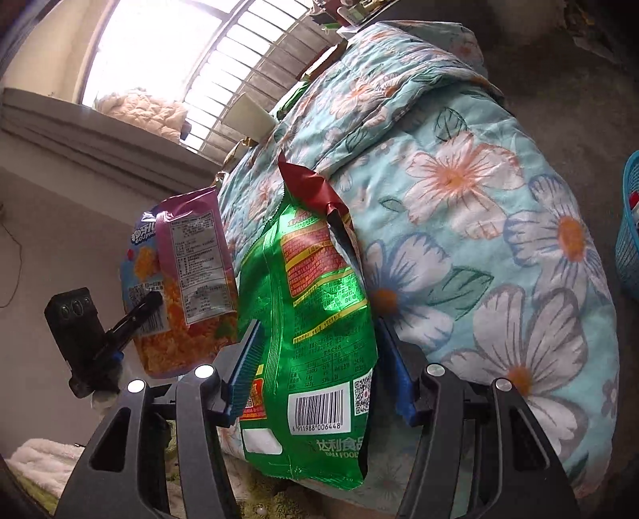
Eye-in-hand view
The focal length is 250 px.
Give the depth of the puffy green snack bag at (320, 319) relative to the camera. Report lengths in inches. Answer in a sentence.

The camera sees the puffy green snack bag at (320, 319) at a depth of 5.2 inches.

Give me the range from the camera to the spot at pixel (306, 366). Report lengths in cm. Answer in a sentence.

In this image, the depth of the spot at pixel (306, 366) is roughly 12.8 centimeters.

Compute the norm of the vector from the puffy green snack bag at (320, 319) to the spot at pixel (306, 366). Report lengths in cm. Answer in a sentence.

The distance from the puffy green snack bag at (320, 319) to the spot at pixel (306, 366) is 2.8 centimeters.

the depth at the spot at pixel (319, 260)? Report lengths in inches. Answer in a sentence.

In this image, the depth of the spot at pixel (319, 260) is roughly 5.7 inches.

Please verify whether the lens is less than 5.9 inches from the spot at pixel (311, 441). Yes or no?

Yes.

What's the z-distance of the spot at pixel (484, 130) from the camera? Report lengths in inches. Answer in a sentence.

Relative to the camera, the spot at pixel (484, 130) sits at a depth of 4.3 inches.

